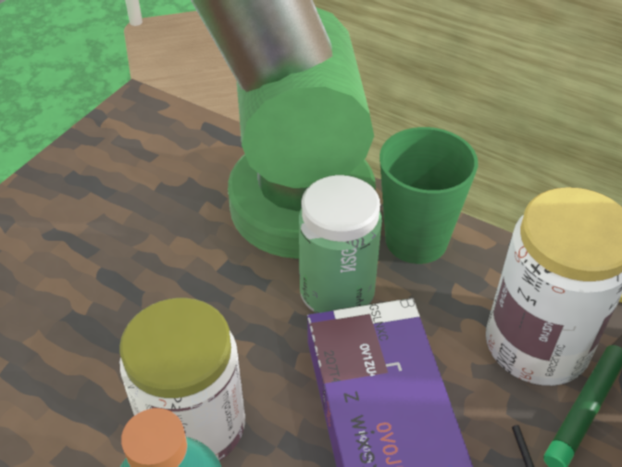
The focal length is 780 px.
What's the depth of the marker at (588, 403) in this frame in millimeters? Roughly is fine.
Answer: 582 mm
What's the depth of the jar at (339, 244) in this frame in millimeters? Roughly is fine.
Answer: 584 mm
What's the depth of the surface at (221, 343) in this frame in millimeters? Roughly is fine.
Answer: 504 mm
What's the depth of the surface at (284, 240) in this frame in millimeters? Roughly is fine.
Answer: 679 mm
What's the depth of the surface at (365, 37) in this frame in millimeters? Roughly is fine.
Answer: 1058 mm
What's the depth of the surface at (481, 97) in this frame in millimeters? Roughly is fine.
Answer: 1020 mm
